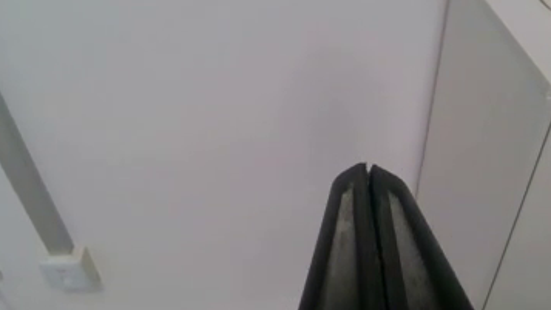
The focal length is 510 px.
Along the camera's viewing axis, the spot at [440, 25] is 0.67 m out.
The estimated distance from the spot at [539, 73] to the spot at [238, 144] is 0.49 m.
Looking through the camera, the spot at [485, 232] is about 0.53 m away.
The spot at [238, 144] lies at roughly 0.80 m from the camera.
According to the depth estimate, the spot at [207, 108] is 0.76 m from the camera.
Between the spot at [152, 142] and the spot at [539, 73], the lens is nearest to the spot at [539, 73].
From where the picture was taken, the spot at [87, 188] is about 0.86 m away.
